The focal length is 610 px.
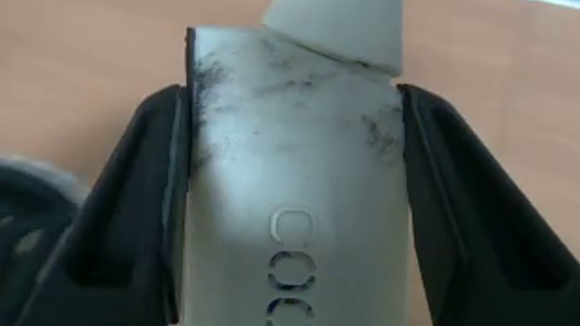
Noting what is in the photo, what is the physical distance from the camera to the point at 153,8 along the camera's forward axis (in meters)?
0.586

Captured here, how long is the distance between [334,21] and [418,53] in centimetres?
43.6

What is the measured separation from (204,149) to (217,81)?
0.046 ft

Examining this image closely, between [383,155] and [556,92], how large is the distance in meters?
0.460

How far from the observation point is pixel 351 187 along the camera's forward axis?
119mm

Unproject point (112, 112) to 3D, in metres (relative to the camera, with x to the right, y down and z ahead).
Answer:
(-0.161, -0.045, 0.542)

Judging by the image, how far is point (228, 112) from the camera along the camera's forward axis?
0.388ft

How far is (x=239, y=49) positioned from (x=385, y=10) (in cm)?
3.1

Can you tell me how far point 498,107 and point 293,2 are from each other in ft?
1.424

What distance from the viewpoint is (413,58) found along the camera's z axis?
1.749ft

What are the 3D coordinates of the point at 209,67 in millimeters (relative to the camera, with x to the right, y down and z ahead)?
(-16, -19, 121)

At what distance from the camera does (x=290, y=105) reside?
0.119 meters

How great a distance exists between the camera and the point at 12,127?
53.9 centimetres

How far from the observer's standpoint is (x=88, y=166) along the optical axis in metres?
0.505

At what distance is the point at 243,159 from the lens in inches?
4.59

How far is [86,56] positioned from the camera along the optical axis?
57.3 cm

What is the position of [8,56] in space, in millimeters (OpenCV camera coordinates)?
(-282, -106, 585)
